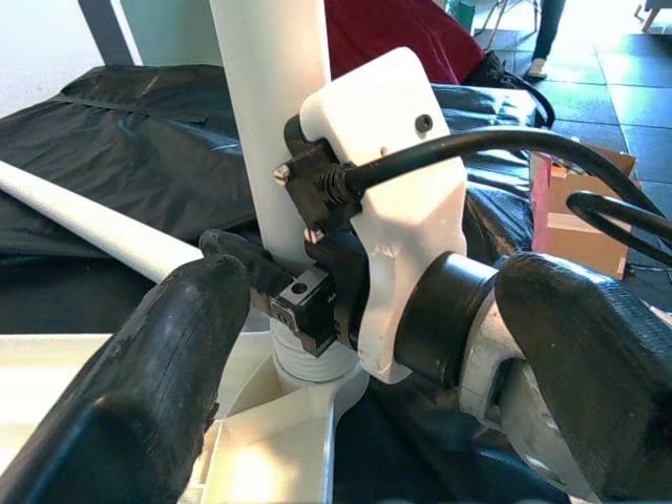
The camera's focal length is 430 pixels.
Of the two, pixel (412,217) and pixel (19,379), the one nearest the camera is pixel (412,217).
As the crow flies, pixel (391,219) to pixel (164,326) is 3 inches.
A string stretched from pixel (19,379) to pixel (423,257) would measure 11 inches.
From the camera's viewpoint, the farther of pixel (334,326) and pixel (423,257) is pixel (334,326).
Depth comparison of pixel (164,326) and pixel (391,219): the farther is pixel (391,219).
Taking depth into account, pixel (631,436) and pixel (412,217) are 3 inches apart.
